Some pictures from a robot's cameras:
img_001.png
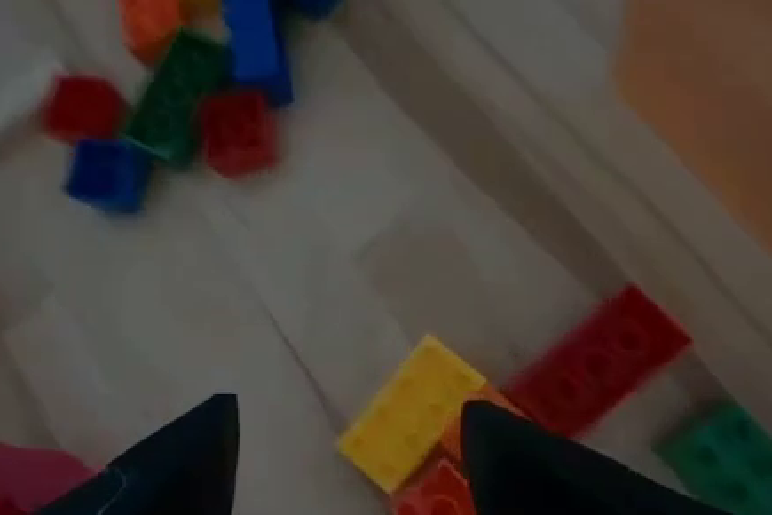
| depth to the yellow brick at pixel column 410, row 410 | 24.5 centimetres |
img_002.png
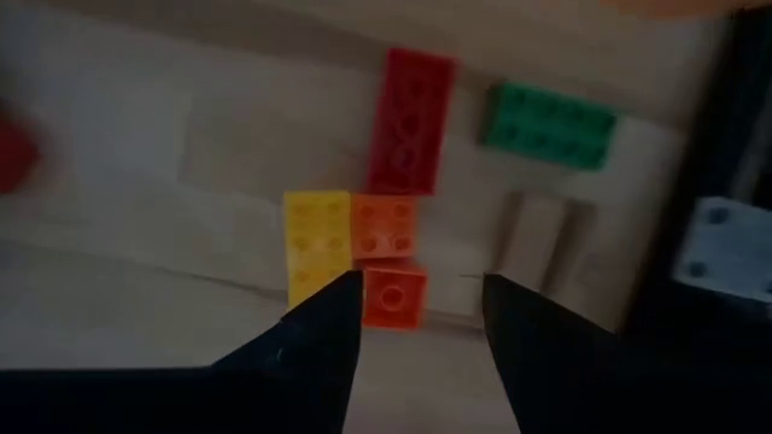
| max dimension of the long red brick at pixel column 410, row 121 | 6.6 centimetres |
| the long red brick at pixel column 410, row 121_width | 3.2 centimetres |
